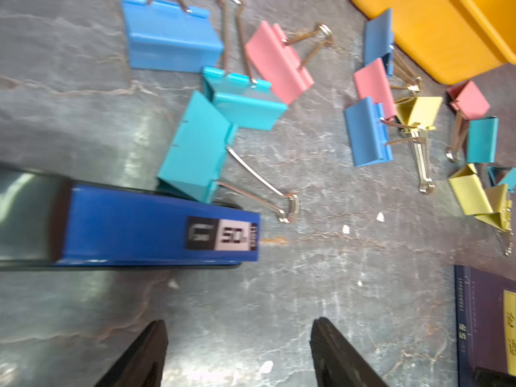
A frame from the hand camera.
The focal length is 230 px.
### Aligning with the teal binder clip at [483, 128]. Lateral correction? Vertical correction (inches)? Number only. Positive means right and up.
(12.0, 1.4)

### How far forward is the blue clip at [172, 40], measured from the fingertips along where the gripper points (inches)? Number only.
3.4

### In this wrist-cam shot, is the blue clip at [172, 40] on the left or the right side of the fingers?
left

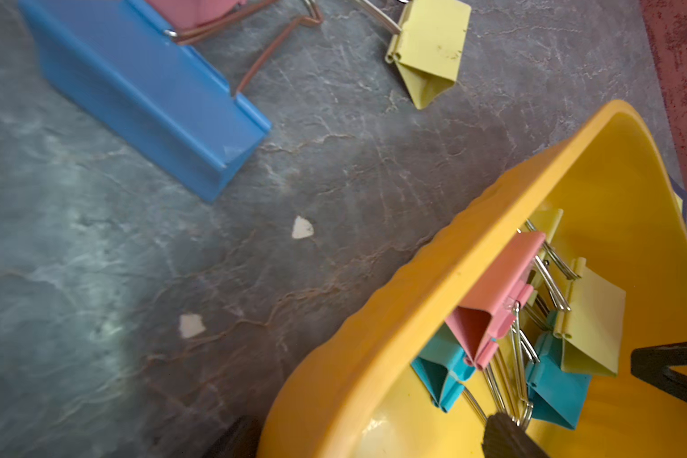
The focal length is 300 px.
### Aligning with the yellow binder clip at [427, 42]. Lateral correction? Vertical correction (inches)? Number only. Use signs: + is right and up.
(1.1, 4.3)

### How far forward is the yellow binder clip at [427, 42], measured from the fingertips along where the gripper points (inches)? Number only.
4.5

### In this wrist-cam shot, is the blue clip at [144, 83] on the left or the right side of the fingers?
left

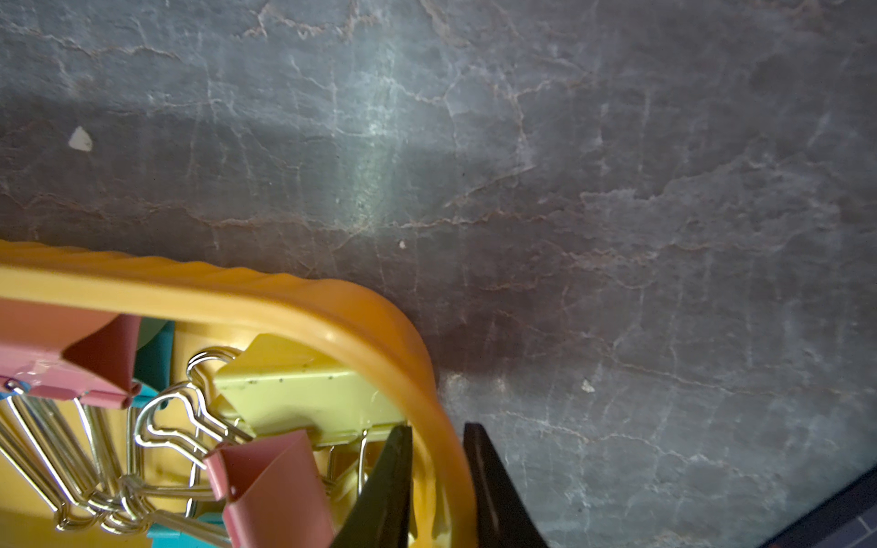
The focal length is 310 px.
### Aligning with the pink binder clip at [68, 350]. Lateral correction? Vertical correction (inches)? Number only. Count right and up as positive.
(-4.5, 1.0)

### How far forward is the pink binder clip at [68, 350], measured from the fingertips along where the gripper points (inches)? Number only.
0.5

